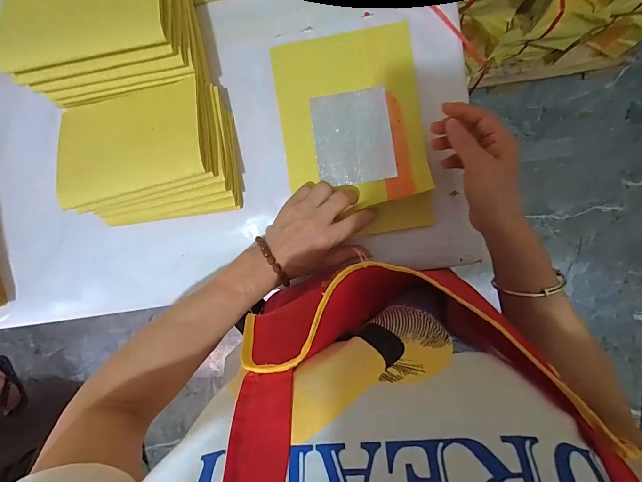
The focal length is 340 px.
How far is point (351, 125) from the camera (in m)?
0.374
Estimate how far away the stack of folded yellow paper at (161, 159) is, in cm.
36.0
